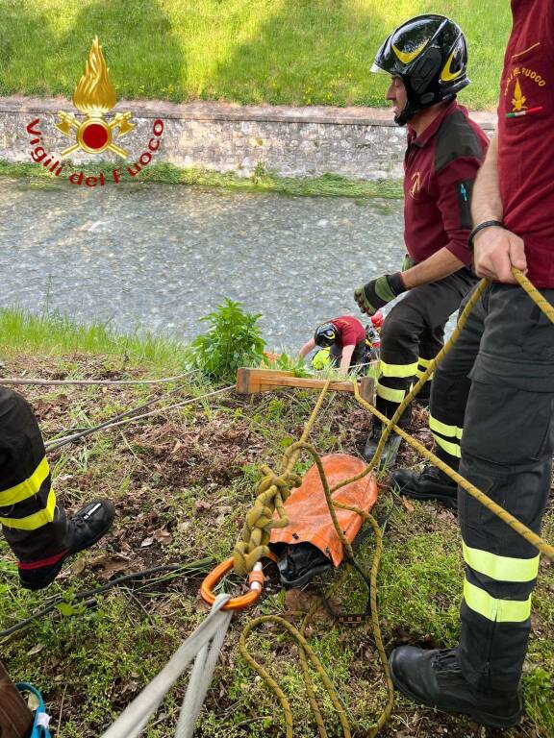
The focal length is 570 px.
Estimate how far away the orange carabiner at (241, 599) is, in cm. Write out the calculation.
Edge pixels: (201, 583), (264, 583)
Actual span ≈ 14.6 cm
Span in the image = 264 - 201 = 63 px
Distance from the camera = focal length · actual span / span in the image = 570 · 14.6 / 63 = 132.1 cm
